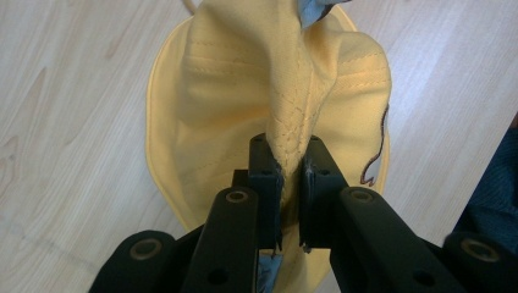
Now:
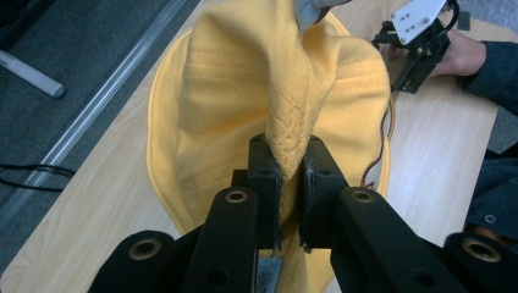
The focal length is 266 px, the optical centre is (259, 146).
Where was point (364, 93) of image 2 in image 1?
moved
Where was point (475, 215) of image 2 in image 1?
out of view
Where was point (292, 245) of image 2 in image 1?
moved
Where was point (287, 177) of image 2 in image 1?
moved
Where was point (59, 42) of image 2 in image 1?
out of view
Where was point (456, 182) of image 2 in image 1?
out of view
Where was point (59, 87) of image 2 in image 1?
out of view
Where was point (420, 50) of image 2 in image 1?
out of view
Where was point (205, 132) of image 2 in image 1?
moved
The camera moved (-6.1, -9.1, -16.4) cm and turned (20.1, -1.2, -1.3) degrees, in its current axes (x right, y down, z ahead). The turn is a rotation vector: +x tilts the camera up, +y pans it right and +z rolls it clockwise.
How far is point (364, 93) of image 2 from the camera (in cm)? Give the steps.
Match in image 1: it moved, so can't triangulate
Depth ≈ 12.6 cm
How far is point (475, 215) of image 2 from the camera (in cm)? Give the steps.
Match in image 1: out of view, so can't triangulate
Depth ≈ 40.8 cm
